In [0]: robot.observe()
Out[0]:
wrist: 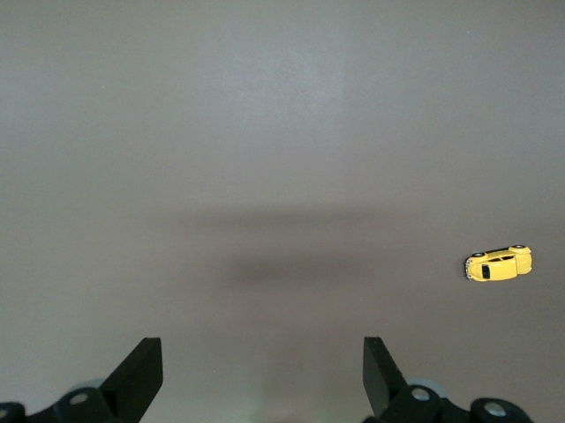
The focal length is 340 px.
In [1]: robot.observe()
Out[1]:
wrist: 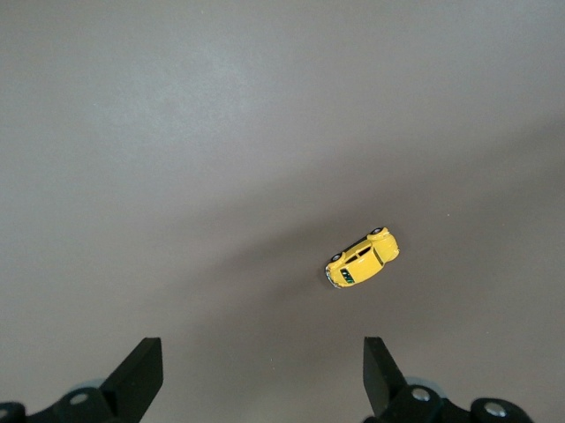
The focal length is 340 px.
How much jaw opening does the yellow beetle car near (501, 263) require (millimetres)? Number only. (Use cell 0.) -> 51
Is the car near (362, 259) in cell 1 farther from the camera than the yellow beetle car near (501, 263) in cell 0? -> No
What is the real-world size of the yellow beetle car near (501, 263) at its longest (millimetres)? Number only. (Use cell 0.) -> 110
